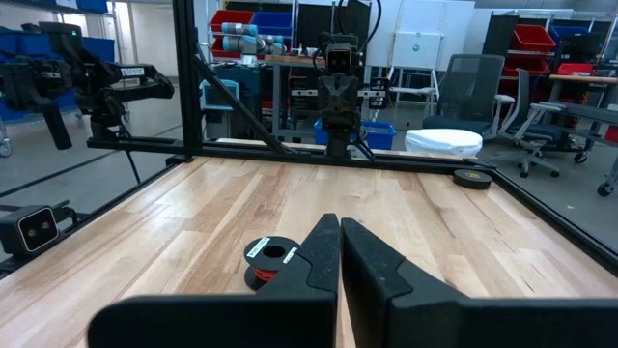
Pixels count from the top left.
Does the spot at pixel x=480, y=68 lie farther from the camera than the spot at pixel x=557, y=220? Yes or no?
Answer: yes
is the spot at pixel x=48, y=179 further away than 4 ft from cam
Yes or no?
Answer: yes
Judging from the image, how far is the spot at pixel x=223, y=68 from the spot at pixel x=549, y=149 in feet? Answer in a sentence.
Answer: Measured point to point, the spot at pixel x=223, y=68 and the spot at pixel x=549, y=149 are 12.3 ft apart.
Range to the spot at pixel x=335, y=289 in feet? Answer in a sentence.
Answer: Seen from the camera, the spot at pixel x=335, y=289 lies at a depth of 0.2 ft.
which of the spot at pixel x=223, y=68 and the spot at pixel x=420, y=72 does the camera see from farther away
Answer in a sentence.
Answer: Of the spot at pixel x=223, y=68 and the spot at pixel x=420, y=72, the one farther from the camera is the spot at pixel x=420, y=72.
